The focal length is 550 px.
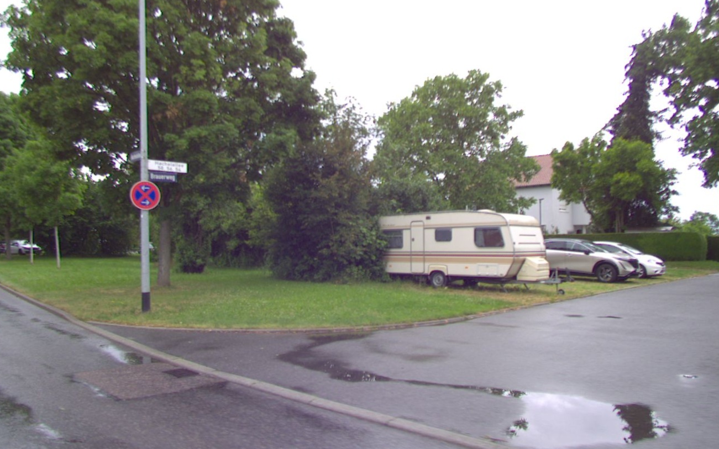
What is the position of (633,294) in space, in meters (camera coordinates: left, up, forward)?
(-7.88, -1.97, 15.94)

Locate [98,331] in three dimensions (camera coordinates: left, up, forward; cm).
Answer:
(486, -194, 1013)

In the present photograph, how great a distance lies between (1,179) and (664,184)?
137 feet

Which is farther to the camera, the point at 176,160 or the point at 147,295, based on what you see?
the point at 147,295

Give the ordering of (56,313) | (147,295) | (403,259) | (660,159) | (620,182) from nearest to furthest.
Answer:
(56,313), (147,295), (403,259), (620,182), (660,159)

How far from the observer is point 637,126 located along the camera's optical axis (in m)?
38.5

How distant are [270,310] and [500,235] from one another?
7724 mm

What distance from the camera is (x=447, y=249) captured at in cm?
1733

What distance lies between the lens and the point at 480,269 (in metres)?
16.5

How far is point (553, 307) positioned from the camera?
1292 cm

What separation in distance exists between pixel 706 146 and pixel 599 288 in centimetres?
1847

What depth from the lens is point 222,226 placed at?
105 feet

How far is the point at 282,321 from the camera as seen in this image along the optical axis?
10226 mm

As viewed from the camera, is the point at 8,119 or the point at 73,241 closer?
the point at 8,119

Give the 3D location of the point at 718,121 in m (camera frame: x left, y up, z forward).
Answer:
(-21.18, 5.92, 33.20)

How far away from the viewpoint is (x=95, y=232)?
52803 mm

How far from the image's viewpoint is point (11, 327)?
35.1 ft

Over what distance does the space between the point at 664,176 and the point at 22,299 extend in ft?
119

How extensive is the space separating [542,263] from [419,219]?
4100 millimetres

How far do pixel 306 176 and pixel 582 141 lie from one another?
24675 millimetres

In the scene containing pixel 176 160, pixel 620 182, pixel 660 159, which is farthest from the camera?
pixel 660 159

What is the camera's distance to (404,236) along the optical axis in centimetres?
1851

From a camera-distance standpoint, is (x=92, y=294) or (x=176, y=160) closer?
(x=176, y=160)
